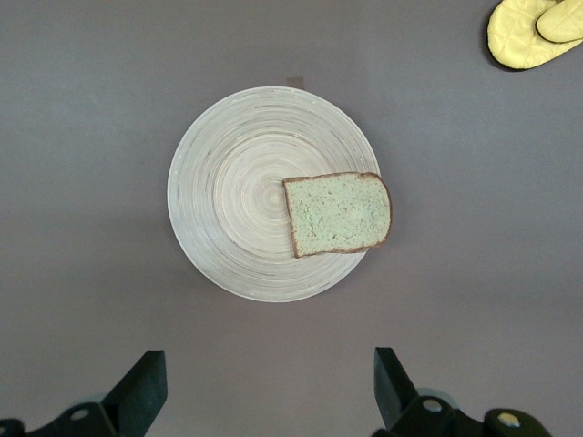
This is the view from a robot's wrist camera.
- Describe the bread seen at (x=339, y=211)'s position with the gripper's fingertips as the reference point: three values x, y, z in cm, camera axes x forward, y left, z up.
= [32.0, -7.2, 7.7]
